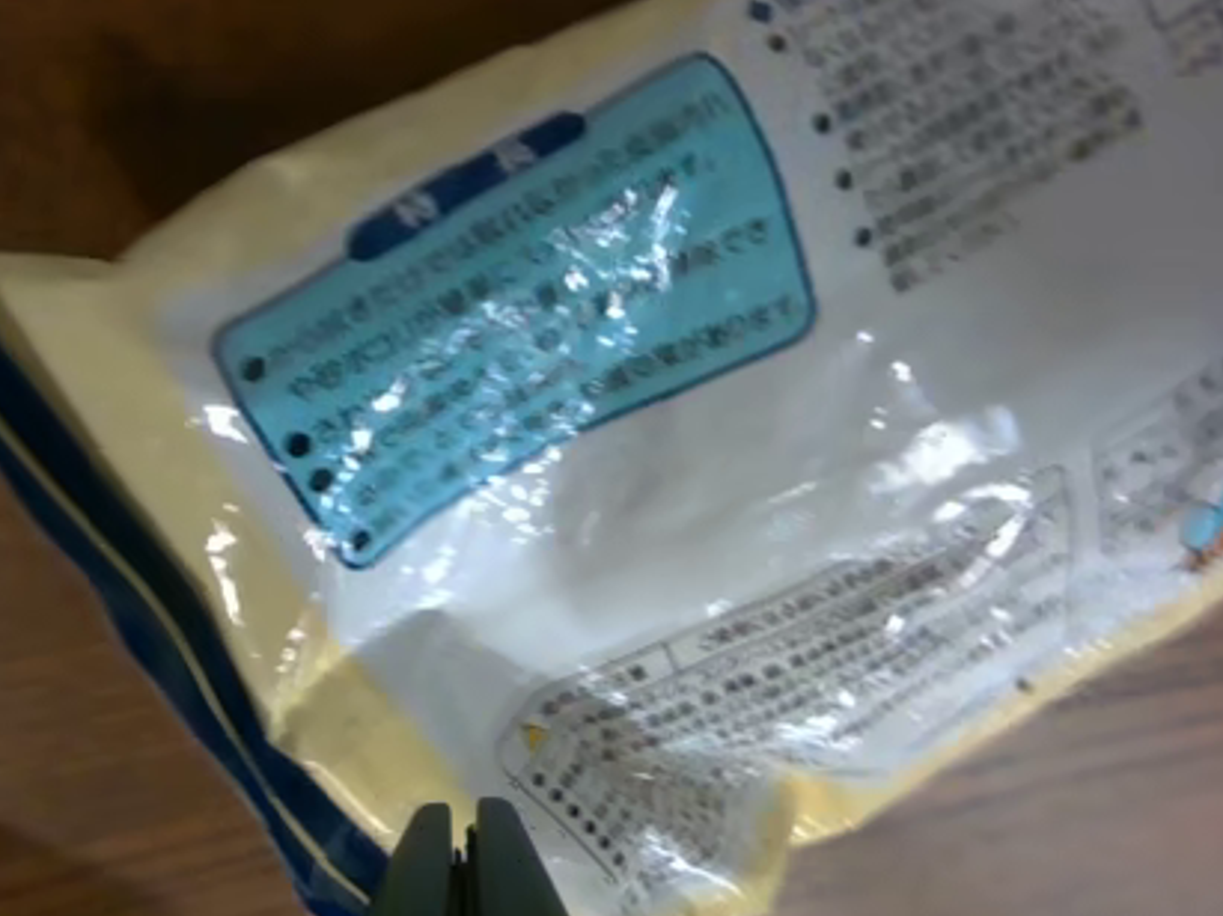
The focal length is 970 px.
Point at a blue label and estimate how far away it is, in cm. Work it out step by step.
Position in the image: (578, 275)
Opposite edges: (264, 442), (775, 174)
Size in the image = √((775 − 264)² + (442 − 174)²) = 577 px
Physical size ≈ 6.0 cm
Distance = focal length × physical size ÷ size in the image = 970 × 6.0 ÷ 577 = 10.1 cm
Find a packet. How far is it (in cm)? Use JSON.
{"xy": [697, 405], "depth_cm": 10.8}
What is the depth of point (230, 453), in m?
0.10
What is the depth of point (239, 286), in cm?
9.6
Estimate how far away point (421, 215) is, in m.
0.10
